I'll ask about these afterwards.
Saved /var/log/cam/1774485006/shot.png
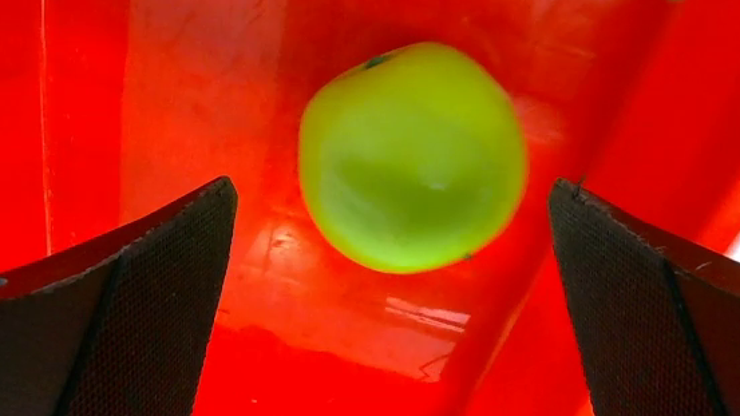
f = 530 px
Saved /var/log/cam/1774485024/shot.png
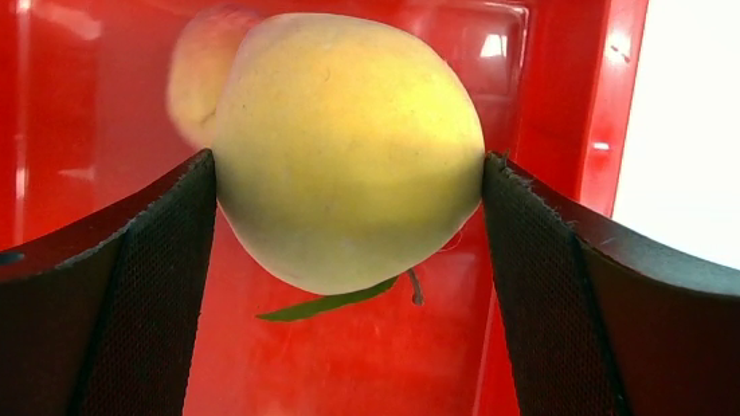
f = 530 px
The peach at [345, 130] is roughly 2.7 inches across.
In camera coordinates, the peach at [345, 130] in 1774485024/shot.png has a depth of 4.6 inches.
